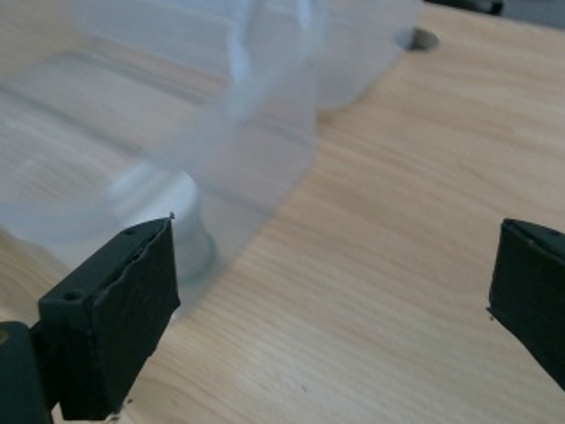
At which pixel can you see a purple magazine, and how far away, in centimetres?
No purple magazine in this image

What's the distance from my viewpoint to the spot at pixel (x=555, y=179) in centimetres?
25.2

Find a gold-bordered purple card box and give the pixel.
No gold-bordered purple card box visible

